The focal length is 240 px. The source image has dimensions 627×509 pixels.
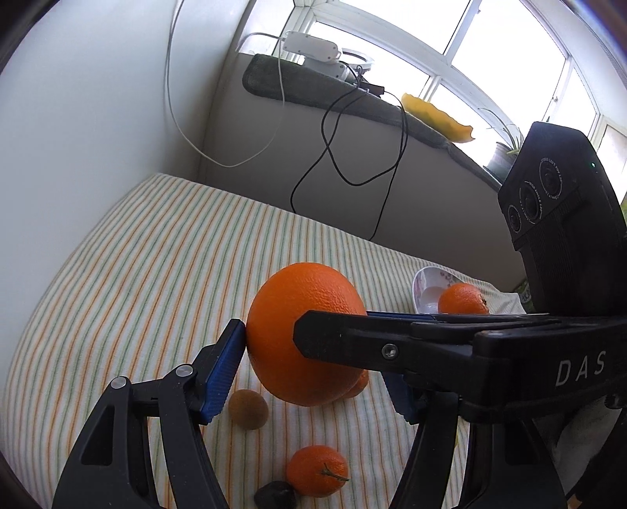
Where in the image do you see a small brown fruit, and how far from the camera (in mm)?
(248, 409), 120 mm

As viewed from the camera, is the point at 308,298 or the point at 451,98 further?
the point at 451,98

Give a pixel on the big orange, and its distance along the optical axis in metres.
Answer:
[278, 333], 0.098 metres

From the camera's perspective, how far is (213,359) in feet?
0.262

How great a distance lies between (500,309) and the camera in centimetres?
36.3

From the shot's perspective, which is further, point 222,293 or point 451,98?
point 451,98

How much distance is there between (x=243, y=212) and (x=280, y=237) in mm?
56

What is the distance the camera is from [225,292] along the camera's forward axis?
0.195 m

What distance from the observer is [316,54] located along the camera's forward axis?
1.111 feet

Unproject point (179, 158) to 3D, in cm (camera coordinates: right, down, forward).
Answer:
(-21.6, -17.0, 33.6)

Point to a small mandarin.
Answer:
[317, 470]

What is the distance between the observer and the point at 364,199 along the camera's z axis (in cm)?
50.9

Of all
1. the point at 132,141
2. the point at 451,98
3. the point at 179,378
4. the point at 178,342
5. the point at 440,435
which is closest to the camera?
the point at 440,435

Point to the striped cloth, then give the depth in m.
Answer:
[129, 282], 0.158 m

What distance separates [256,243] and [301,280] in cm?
15.1

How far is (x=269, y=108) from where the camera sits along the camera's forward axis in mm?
378

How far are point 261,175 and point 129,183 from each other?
289 mm

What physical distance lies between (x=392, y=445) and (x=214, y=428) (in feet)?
0.441

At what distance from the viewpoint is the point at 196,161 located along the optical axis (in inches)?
16.31

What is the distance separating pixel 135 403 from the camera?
0.055 m

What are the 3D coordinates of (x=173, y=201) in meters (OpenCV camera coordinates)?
(-0.157, -0.069, 0.243)
